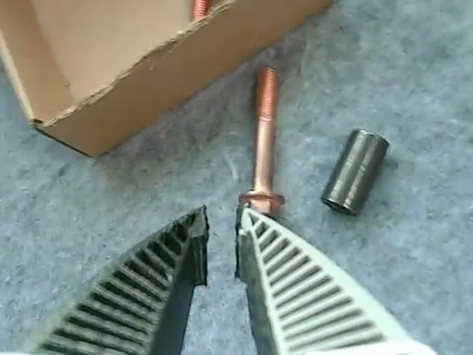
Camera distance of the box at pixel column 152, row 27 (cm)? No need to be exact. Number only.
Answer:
27
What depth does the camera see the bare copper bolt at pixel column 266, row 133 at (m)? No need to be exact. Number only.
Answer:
0.22
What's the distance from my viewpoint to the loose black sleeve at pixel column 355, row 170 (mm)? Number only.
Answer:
198
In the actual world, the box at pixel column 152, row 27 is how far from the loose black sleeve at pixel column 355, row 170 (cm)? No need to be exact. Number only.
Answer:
14
